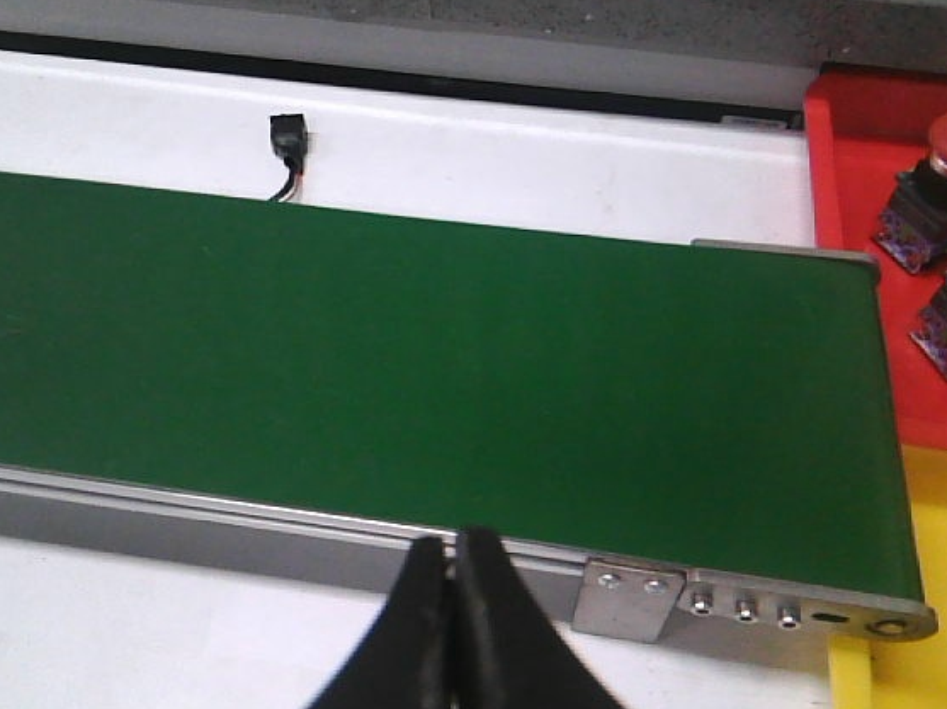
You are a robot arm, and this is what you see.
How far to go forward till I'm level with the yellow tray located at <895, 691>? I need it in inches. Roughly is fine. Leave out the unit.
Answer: 6
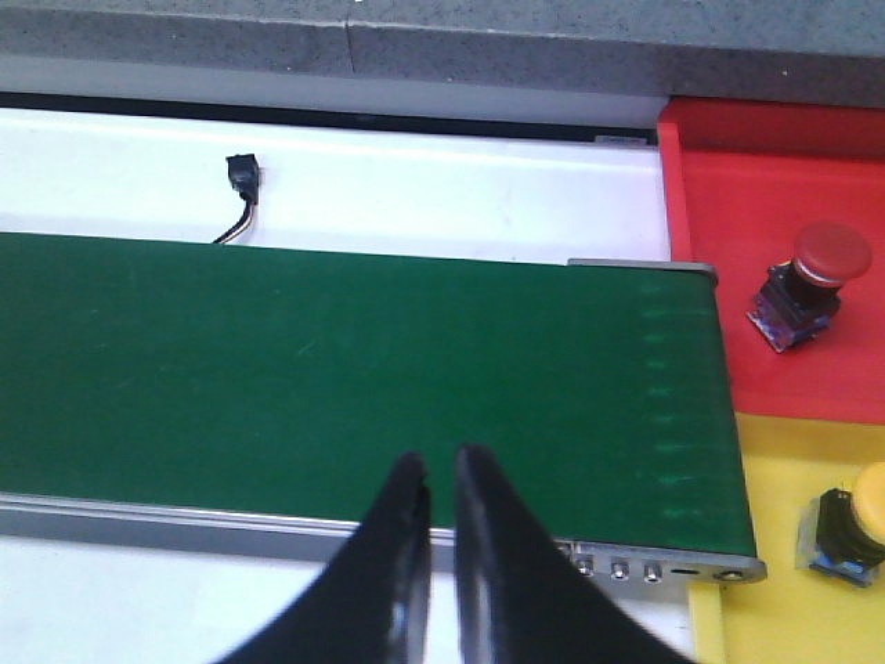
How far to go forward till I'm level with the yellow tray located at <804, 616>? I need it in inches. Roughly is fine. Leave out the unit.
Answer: 6
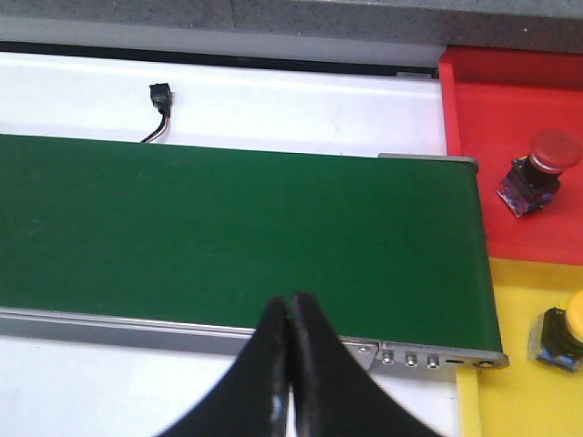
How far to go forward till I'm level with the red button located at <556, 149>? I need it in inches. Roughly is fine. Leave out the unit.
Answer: 10
